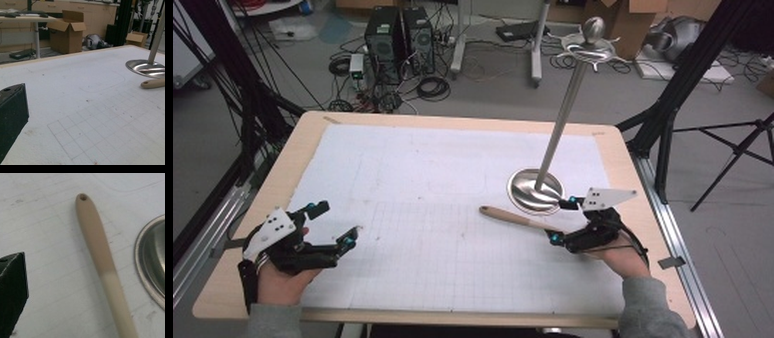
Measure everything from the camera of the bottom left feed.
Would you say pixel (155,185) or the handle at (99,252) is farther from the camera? Pixel (155,185) is the more distant one.
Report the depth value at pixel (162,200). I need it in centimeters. The camera is 26.2 cm from pixel (162,200).
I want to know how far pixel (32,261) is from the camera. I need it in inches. About 8.1 in from the camera.
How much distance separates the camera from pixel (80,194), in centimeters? Its depth is about 25.2 cm.
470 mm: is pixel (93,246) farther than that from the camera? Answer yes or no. no
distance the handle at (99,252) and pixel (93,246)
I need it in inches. Best guess: 0.3 in.
